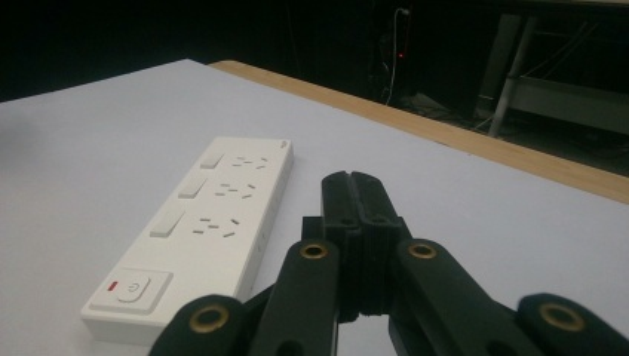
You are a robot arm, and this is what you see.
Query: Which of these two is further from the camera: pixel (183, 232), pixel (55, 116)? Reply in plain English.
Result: Pixel (55, 116) is deeper.
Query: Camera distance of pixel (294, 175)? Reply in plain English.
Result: It's about 33.9 centimeters away.
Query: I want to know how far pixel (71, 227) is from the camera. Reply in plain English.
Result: Looks like 27.3 centimeters.
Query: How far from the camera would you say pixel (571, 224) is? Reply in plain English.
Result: 28.1 centimeters or so.
